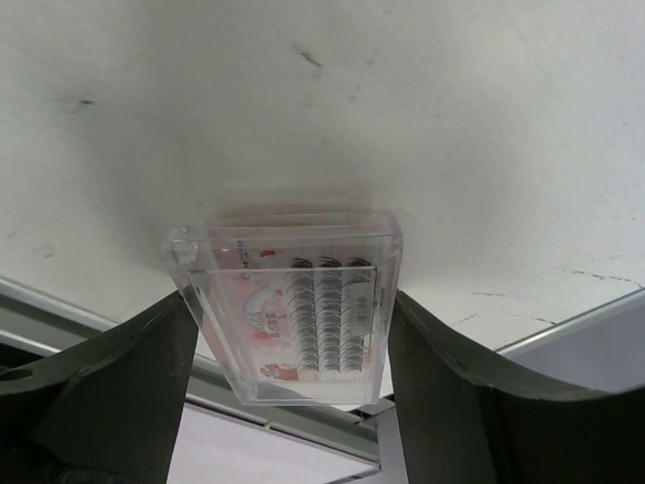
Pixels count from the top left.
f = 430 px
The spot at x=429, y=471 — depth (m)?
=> Around 0.094 metres
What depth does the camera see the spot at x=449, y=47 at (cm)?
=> Around 9.5 centimetres
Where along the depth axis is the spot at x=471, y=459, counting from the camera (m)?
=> Around 0.071 metres
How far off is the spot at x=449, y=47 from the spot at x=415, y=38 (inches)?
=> Around 0.3 inches
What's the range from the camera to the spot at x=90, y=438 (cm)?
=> Around 7.2 centimetres
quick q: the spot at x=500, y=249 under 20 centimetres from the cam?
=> Yes
